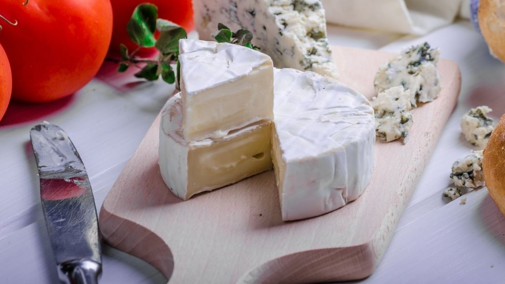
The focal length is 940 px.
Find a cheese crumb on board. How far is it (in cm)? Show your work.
Pixel: (404, 89)
Opposite edges: (380, 138), (428, 43)
Span in the image = sqrt((428 - 380)^2 + (138 - 43)^2) = 106 px
Physical span: about 5.5 cm
Depth = focal length * physical span / span in the image = 940 * 5.5 / 106 = 48.8 cm
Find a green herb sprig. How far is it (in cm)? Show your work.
Pixel: (164, 44)
Opposite edges: (106, 59), (252, 37)
Span in the image = sqrt((252 - 106)^2 + (59 - 37)^2) = 148 px
Physical span: about 8.2 cm
Depth = focal length * physical span / span in the image = 940 * 8.2 / 148 = 52.1 cm
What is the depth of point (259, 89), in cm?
43.0
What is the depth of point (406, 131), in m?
0.468
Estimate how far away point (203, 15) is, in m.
0.554
